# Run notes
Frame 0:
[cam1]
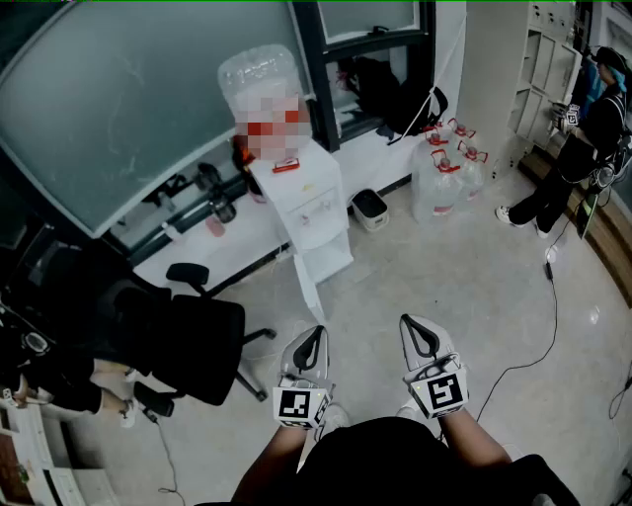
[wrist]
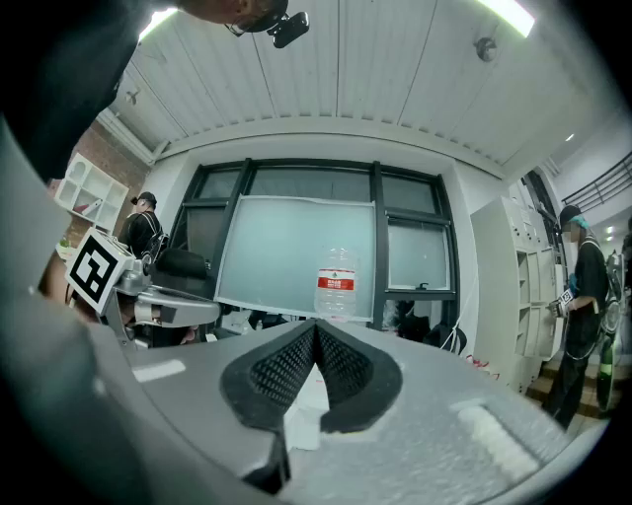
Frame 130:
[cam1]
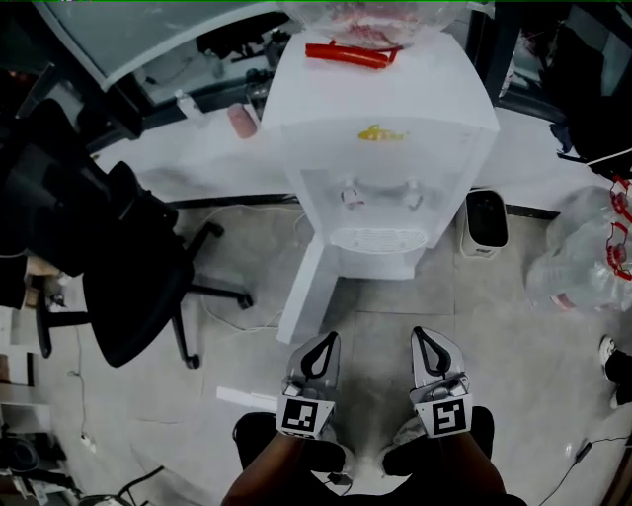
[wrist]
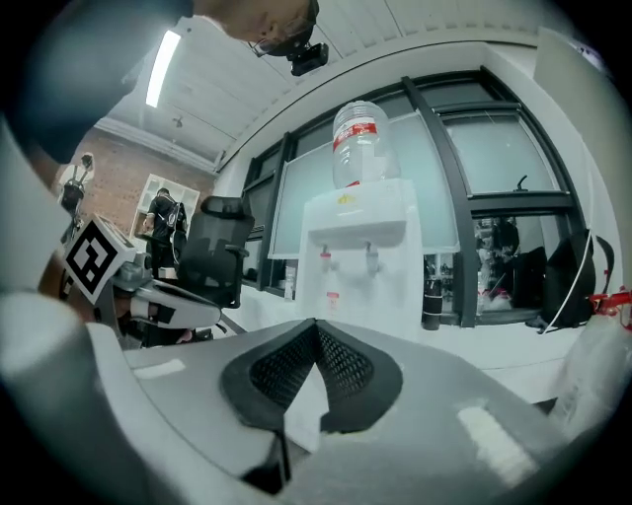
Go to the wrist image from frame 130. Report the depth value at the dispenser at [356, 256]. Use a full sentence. The camera is separated from the dispenser at [356, 256] by 0.34 metres.
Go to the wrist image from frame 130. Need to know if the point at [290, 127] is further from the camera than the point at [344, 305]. Yes
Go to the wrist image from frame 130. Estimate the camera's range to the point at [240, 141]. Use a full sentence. The point at [240, 141] lies at roughly 2.09 metres from the camera.
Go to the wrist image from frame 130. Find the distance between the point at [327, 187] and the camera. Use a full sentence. Seen from the camera, the point at [327, 187] lies at a depth of 1.29 metres.
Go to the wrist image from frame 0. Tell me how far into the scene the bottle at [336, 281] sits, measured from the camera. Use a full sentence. In camera coordinates, the bottle at [336, 281] has a depth of 0.73 metres.
